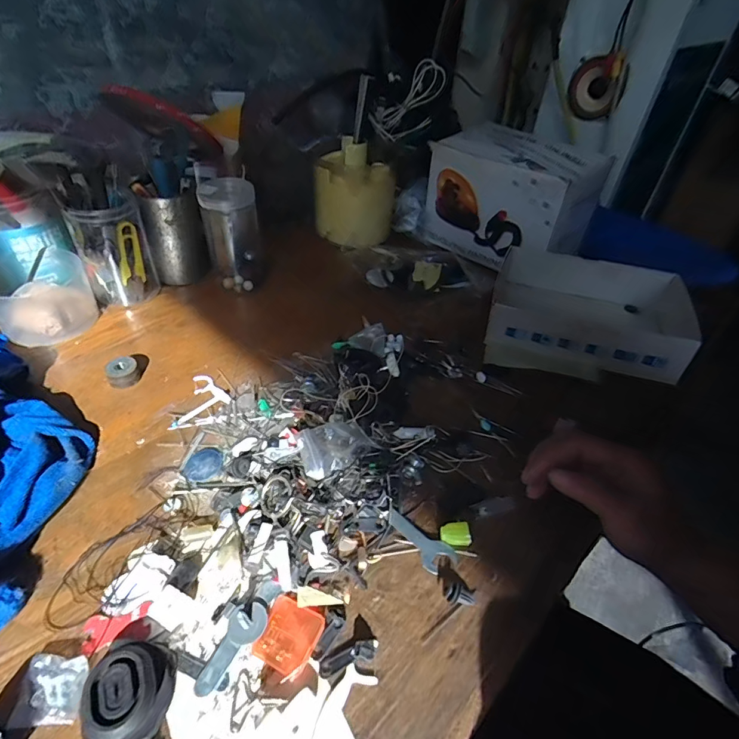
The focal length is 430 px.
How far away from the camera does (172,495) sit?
33.7cm

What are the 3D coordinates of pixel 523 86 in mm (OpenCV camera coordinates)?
(241, -442, 673)

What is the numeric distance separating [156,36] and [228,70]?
0.347ft

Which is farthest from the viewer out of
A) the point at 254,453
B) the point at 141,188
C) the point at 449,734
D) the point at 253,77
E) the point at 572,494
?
the point at 253,77

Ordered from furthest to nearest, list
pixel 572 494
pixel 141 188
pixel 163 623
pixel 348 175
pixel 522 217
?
pixel 348 175
pixel 522 217
pixel 141 188
pixel 572 494
pixel 163 623

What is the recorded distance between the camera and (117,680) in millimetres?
235

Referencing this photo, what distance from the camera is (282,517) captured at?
1.054ft

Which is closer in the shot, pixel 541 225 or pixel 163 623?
pixel 163 623

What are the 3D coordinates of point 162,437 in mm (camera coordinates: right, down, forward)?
(-182, 60, 379)

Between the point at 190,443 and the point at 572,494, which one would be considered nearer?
the point at 572,494

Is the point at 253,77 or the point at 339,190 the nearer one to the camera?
the point at 339,190

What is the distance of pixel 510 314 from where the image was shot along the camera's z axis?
0.472 m

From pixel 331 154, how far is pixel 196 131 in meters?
0.220

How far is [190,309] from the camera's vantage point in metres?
0.519

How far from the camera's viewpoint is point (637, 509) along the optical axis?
285 millimetres

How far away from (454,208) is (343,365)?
13.31 inches

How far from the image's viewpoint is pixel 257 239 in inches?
21.90

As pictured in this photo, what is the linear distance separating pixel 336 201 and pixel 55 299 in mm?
363

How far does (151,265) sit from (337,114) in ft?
1.363

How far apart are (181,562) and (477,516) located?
21.6cm

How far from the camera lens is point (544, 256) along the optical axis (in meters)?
0.568

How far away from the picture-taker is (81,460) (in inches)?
13.52

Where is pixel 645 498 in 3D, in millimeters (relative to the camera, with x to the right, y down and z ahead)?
(184, 86, 287)
